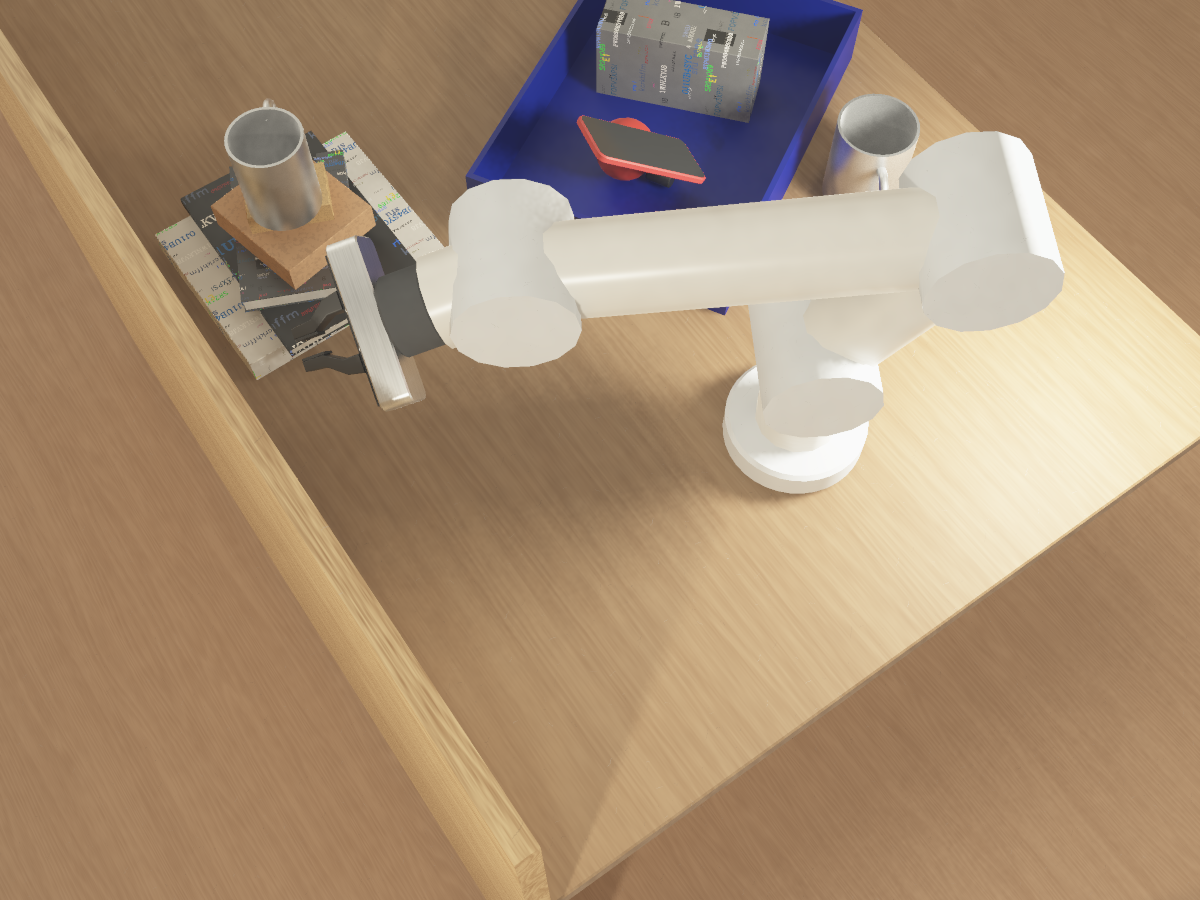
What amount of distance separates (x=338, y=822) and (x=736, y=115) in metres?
1.16

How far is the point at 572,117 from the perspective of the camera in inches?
59.49

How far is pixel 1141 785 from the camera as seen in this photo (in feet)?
6.46

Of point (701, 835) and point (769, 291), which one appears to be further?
point (701, 835)

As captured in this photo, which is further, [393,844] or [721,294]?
[393,844]

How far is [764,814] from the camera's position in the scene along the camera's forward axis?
76.66 inches

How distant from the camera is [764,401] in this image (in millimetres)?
1159

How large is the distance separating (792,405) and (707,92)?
0.49m

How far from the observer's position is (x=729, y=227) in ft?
3.41

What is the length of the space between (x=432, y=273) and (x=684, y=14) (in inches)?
21.71

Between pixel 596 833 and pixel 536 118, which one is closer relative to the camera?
pixel 596 833

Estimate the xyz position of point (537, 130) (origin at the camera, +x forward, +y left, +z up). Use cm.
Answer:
(150.2, 7.1, 36.4)

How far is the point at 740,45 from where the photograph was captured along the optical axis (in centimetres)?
142.8

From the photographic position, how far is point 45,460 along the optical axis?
7.276ft

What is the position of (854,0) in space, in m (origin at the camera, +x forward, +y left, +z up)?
(2.717, -0.525, 0.927)

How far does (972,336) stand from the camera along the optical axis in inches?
54.24

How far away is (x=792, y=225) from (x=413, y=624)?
0.51 m
